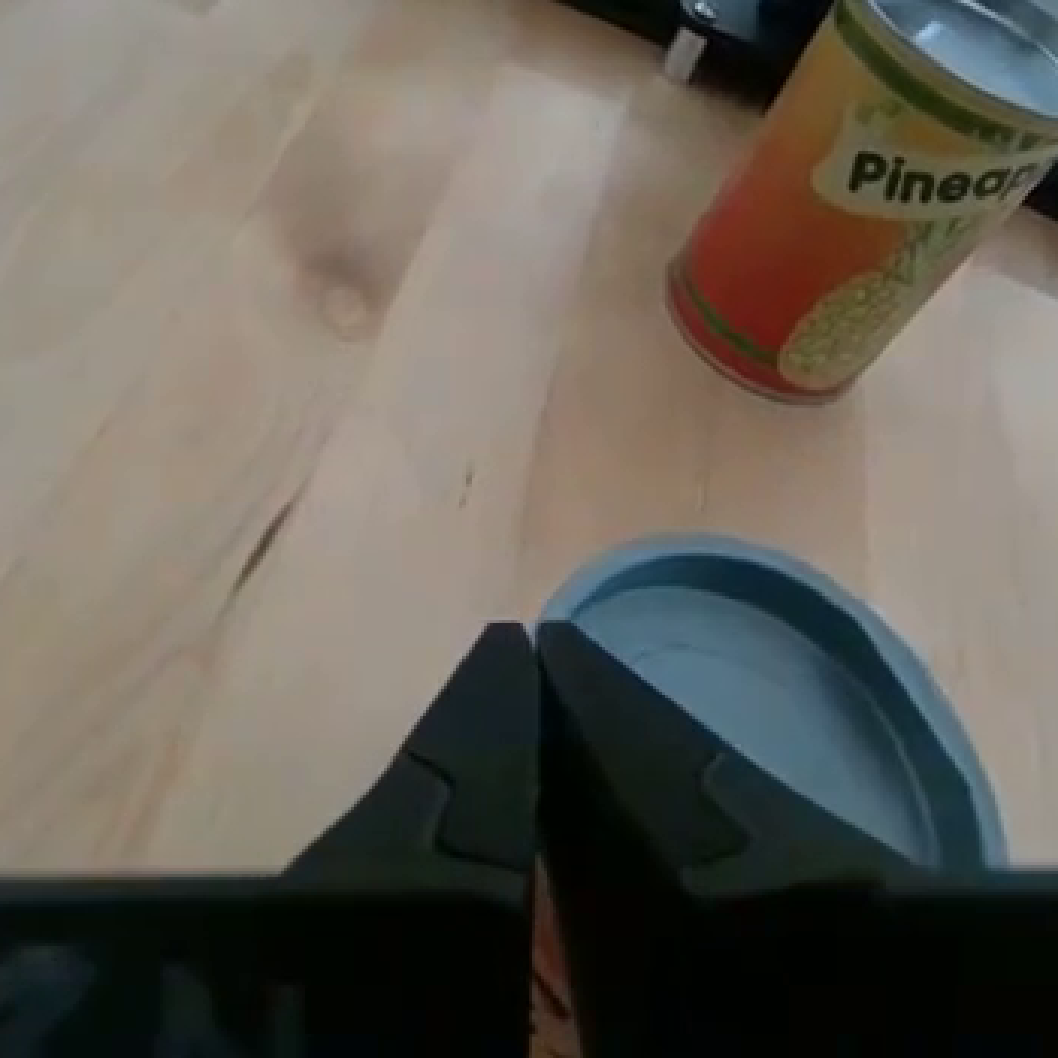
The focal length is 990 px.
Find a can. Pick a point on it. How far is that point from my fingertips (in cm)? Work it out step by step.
Where the fingertips would meet: pixel (547, 679), depth ≈ 10.9 cm
Can: pixel (944, 92), depth ≈ 21.3 cm
Ahead = object depth - fingertip depth = 21.3 - 10.9 = 10.4 cm
Right of the fingertips ≈ 9.7 cm
Down from the fingertips ≈ -11.0 cm
Distance = √(ahead² + right² + down²) = √(10.4² + 9.7² + (-11.0)²) = 18.0 cm
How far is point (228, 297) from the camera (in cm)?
24.9
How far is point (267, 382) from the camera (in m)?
0.237
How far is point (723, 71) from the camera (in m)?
0.383
